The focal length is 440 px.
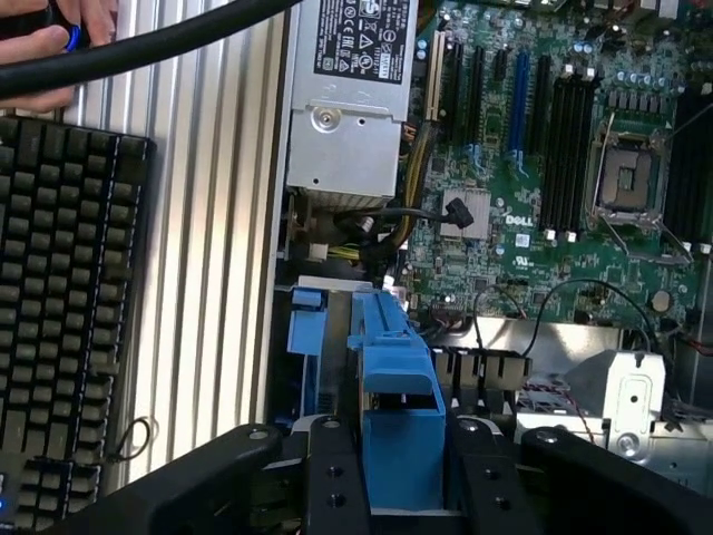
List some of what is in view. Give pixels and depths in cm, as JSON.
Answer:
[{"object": "keyboard", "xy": [68, 312], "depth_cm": 37.6}]

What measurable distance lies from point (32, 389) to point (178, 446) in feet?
0.45

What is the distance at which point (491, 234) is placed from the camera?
1.352 ft

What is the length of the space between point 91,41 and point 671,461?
0.60 metres

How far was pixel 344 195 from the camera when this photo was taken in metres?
0.27

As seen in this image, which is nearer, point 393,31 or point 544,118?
point 393,31

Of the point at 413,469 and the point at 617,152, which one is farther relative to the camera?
the point at 617,152

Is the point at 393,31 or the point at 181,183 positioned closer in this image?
the point at 393,31

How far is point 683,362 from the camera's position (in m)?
0.43

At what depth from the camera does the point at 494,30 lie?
40.1cm

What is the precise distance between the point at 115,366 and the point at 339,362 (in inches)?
9.13

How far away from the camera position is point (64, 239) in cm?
37.0

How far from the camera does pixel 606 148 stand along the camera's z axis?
41.2 centimetres

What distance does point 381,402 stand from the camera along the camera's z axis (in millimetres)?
111

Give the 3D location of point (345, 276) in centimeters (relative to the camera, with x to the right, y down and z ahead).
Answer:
(-0.8, 0.4, 35.8)

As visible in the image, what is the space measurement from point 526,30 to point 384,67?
0.24m

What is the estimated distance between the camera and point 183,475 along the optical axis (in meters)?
0.09

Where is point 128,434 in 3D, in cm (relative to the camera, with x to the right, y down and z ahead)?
(-21.8, 15.5, 41.7)
